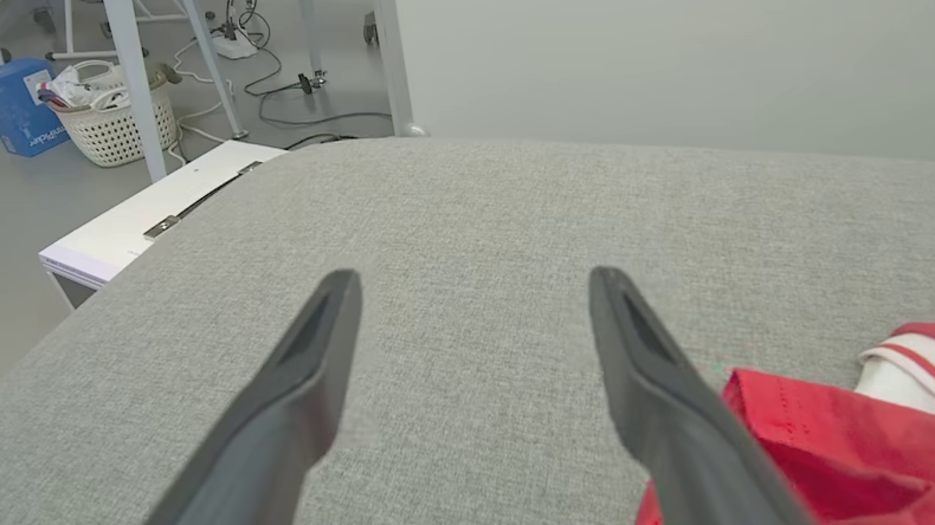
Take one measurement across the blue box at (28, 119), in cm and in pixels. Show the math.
Actual size: about 20.4 cm
Edge pixels: (7, 63), (40, 152)
Size in pixels = sqrt((40 - 7)^2 + (152 - 63)^2) = 95 px
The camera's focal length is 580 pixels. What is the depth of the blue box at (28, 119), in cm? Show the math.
Depth = focal length * actual size / size in pixels = 580 * 20.4 / 95 = 124.5 cm
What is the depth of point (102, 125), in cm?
120.1
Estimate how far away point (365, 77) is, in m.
1.596
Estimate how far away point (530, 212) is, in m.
0.320
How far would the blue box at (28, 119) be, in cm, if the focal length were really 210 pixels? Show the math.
Depth = focal length * actual size / size in pixels = 210 * 20.4 / 95 = 45.1 cm
